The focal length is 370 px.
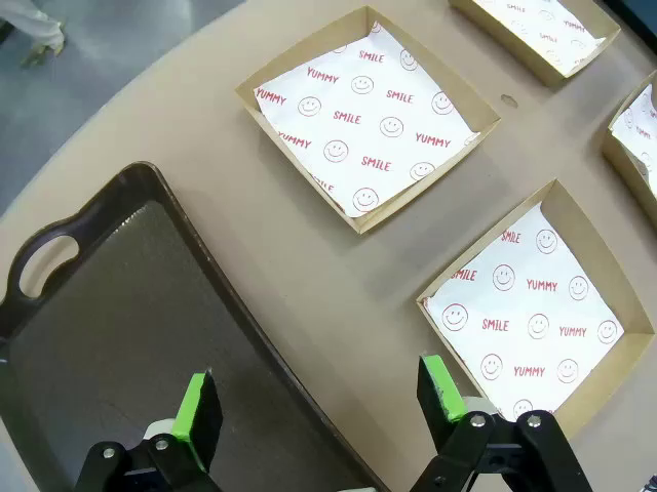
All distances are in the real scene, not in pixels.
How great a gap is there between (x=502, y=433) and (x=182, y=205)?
0.261 metres

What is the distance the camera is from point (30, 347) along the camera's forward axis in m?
0.265

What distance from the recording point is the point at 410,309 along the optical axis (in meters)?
0.246

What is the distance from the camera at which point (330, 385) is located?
0.794 ft

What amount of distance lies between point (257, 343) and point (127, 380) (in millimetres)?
114

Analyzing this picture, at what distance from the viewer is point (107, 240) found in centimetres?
27.3

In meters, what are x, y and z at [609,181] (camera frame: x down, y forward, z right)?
(-0.060, 0.244, 0.242)

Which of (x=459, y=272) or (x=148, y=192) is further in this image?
(x=148, y=192)

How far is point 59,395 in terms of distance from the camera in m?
0.255

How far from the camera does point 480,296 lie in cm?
22.9

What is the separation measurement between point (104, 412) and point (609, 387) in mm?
387

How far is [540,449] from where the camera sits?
0.073m

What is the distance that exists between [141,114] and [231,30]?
116 mm

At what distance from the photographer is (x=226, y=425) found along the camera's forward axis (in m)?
0.238

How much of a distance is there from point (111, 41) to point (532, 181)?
1.374 meters

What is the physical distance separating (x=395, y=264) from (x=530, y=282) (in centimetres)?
9.7

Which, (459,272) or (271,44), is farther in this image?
(271,44)

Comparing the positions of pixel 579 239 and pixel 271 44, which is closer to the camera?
pixel 579 239

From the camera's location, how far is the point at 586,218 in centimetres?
21.6

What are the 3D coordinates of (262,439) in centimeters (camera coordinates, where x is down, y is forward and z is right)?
(12.9, 23.5, -4.1)

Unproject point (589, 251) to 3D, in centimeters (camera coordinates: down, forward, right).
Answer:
(-0.1, 22.1, 19.4)
